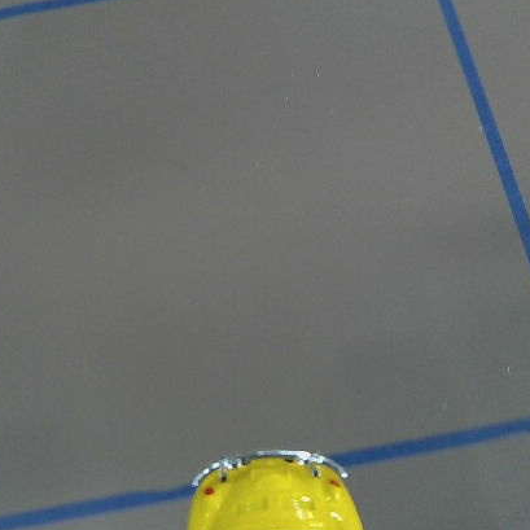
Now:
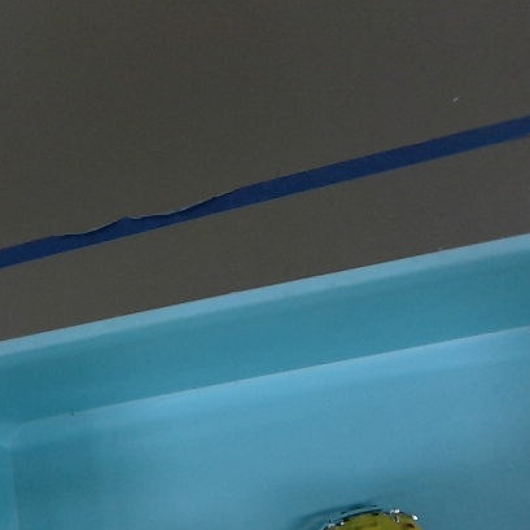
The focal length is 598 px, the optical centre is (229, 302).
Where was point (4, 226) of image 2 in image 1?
[97, 477]
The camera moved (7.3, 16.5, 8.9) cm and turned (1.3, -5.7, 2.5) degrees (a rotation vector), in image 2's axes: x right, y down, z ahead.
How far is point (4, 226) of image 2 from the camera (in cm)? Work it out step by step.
In image 1: (97, 477)
Lens distortion: small
Corrected for the turn = (97, 477) rotated by (-1.3, 5.7, -2.5) degrees = (165, 493)
Parallax in y = 493 - 226 = 267 px
Pixels from centre = 493 - 302 = 191 px
Depth = (focal length * move down - pixels from centre * move ahead) / parallax = (598 * 16.5 - 191 * 8.9) / 267 = (9867 - 1699.9) / 267 = 8167.1 / 267 = 30.6 cm
